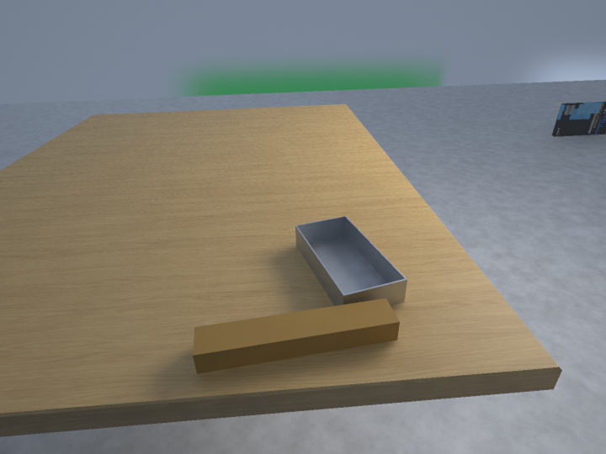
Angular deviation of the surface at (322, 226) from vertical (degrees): 0
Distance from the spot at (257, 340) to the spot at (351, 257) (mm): 193
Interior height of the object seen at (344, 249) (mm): 30
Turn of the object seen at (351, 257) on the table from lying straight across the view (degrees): 71
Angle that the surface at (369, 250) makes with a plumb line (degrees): 0
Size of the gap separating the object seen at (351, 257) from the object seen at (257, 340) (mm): 5
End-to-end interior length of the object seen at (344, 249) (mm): 151
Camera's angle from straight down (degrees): 60
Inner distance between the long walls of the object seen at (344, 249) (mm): 71
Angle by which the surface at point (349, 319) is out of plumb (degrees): 90
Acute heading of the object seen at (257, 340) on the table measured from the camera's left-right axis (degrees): 11
